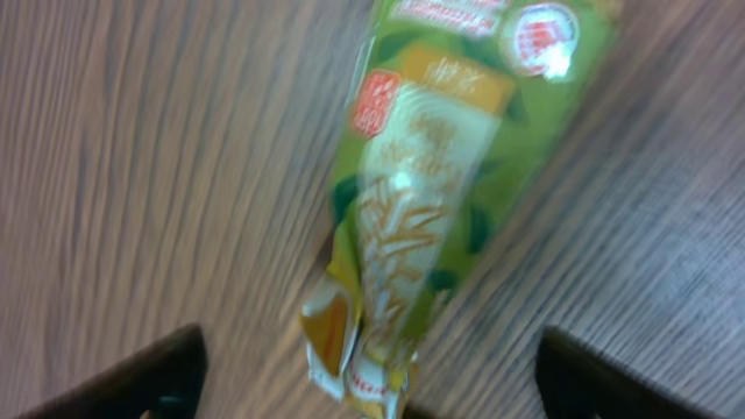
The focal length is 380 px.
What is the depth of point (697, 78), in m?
0.115
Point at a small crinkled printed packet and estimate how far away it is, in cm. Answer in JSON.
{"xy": [477, 68], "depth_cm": 8.3}
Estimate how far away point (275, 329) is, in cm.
17.2
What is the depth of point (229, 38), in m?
0.144
